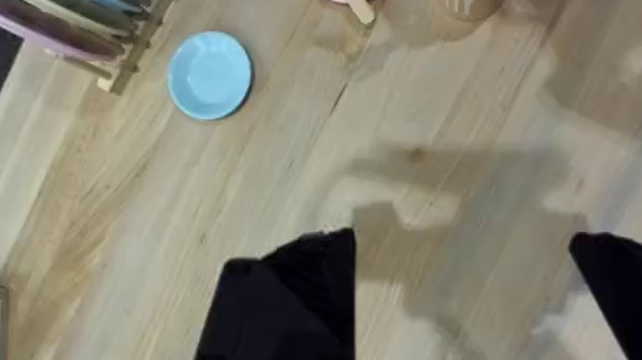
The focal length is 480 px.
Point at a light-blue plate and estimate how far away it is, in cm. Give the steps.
Position in the image: (210, 68)
Endpoints: (209, 32), (209, 119)
Span in the image = 119 - 32 = 87 px
True span ~ 7.9 cm
Distance from the camera = focal length * true span / span in the image = 480 * 7.9 / 87 = 43.6 cm
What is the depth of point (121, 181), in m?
0.45
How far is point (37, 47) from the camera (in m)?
0.47
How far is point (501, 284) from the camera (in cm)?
38.9
